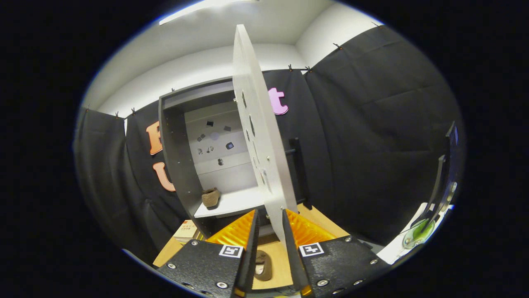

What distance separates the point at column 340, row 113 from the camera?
~87.1 cm
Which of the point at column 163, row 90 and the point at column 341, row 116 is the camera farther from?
the point at column 163, row 90
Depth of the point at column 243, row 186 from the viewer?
~78.3 cm
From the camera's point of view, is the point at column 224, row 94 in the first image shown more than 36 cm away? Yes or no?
yes
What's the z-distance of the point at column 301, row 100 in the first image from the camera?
~99.5 cm
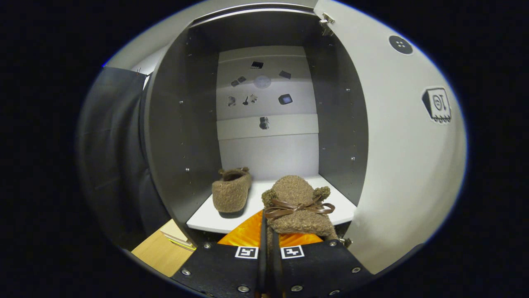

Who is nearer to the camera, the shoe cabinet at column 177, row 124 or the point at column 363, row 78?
the point at column 363, row 78
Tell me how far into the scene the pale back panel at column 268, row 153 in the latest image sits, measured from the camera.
~44.4 cm
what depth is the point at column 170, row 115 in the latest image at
~19.5 cm
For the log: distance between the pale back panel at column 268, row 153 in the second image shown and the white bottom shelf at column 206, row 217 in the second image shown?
~29.1 cm
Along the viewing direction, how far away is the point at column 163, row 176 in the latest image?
~17.5 cm
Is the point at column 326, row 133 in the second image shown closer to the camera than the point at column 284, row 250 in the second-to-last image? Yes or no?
yes
